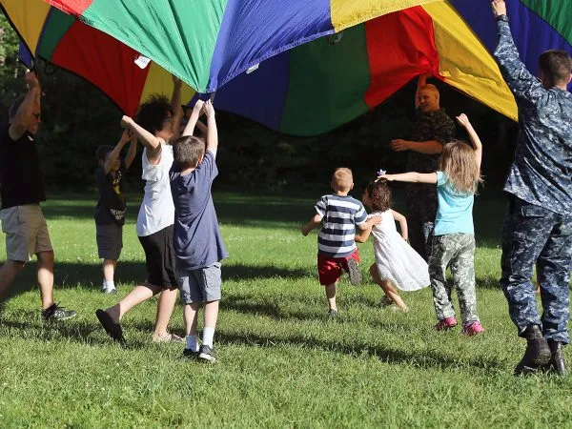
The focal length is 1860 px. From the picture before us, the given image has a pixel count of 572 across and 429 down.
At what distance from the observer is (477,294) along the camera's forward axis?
53.4ft

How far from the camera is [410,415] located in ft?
26.8

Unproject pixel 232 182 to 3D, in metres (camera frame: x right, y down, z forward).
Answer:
(-2.04, -1.21, 70.21)

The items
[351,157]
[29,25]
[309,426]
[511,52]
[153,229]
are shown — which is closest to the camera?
[309,426]

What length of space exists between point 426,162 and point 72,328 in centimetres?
367

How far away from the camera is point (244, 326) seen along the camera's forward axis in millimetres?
13083

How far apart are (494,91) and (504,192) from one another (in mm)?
5313

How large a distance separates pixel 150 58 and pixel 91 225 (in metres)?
23.0

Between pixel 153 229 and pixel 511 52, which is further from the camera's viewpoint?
pixel 153 229

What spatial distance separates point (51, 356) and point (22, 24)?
4.37 m

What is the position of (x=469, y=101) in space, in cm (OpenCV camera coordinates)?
(580, -357, 5870)

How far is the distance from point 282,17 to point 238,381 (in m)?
3.08

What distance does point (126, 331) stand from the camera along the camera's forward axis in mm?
12635

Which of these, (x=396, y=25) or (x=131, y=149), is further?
(x=396, y=25)

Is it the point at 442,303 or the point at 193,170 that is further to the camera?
the point at 442,303

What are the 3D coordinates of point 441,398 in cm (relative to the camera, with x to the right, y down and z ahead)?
(74, 87, 879)

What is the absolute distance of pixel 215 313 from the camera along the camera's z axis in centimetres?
1072

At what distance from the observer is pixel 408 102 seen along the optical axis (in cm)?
6576

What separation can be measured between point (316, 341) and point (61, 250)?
12979mm

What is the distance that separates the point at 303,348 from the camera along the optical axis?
1125 cm

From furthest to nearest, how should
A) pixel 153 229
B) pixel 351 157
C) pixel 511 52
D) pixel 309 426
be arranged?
pixel 351 157 → pixel 153 229 → pixel 511 52 → pixel 309 426

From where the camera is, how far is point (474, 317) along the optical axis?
12.6 m

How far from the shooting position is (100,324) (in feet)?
43.4
